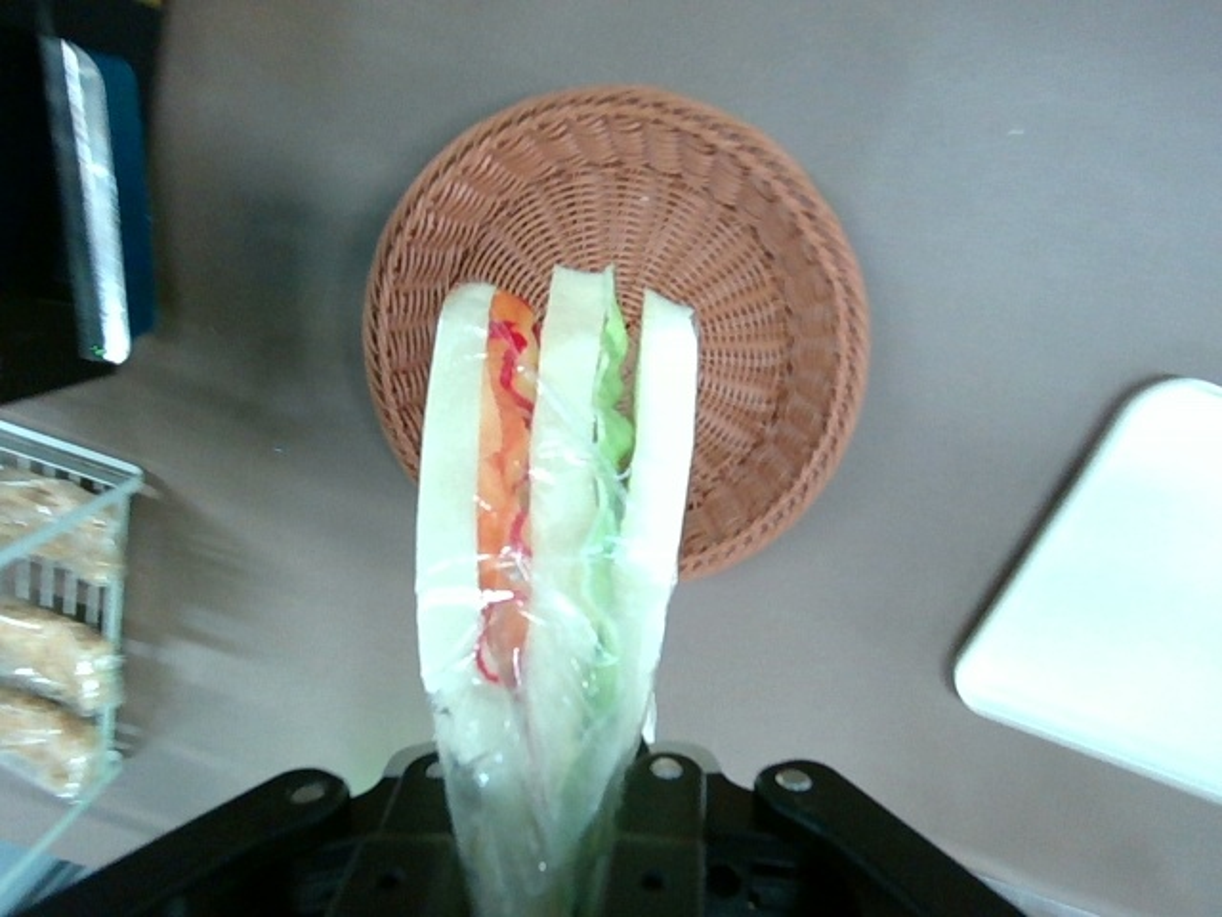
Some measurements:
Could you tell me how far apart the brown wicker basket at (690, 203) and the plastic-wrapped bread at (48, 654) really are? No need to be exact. From the brown wicker basket at (690, 203) to the plastic-wrapped bread at (48, 654) it is 57 cm.
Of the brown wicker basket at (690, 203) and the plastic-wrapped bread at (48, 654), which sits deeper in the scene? Looking at the brown wicker basket at (690, 203) and the plastic-wrapped bread at (48, 654), the one further back is the plastic-wrapped bread.
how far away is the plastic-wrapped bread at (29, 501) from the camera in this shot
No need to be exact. The depth of the plastic-wrapped bread at (29, 501) is 51 cm.
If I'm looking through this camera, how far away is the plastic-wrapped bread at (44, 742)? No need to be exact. The depth of the plastic-wrapped bread at (44, 742) is 57 cm.
